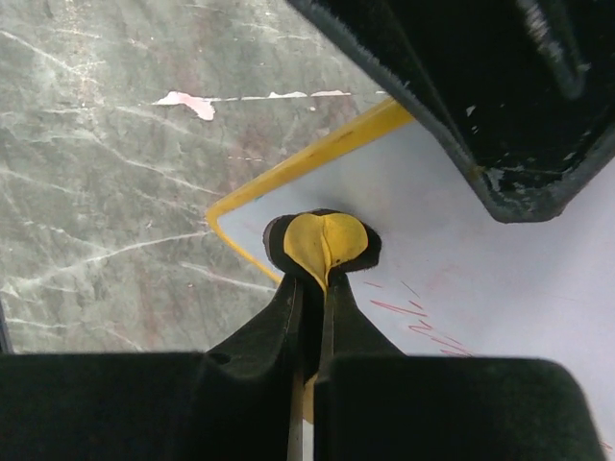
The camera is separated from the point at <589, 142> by 6.2 cm.
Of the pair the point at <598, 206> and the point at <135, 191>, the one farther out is the point at <135, 191>.
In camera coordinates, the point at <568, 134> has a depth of 6.2 cm.
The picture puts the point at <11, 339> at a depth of 26.1 cm.
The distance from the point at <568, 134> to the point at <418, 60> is 2.6 cm.
